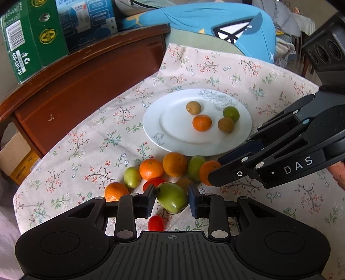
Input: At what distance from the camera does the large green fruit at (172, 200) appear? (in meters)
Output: The large green fruit at (172, 200) is at a depth of 0.141 meters.
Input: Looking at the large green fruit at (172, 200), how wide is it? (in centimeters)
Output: To fit around the large green fruit at (172, 200), the fingers should spread 3.4 centimeters.
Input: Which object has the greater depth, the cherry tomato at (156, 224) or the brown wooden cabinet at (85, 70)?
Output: Comparing how far the cherry tomato at (156, 224) and the brown wooden cabinet at (85, 70) are from the camera, the farther is the brown wooden cabinet.
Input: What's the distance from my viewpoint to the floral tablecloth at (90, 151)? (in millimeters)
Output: In camera coordinates, the floral tablecloth at (90, 151) has a depth of 274 millimeters.
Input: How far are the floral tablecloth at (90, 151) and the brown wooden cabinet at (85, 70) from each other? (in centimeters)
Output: The floral tablecloth at (90, 151) and the brown wooden cabinet at (85, 70) sit about 17.1 centimeters from each other.
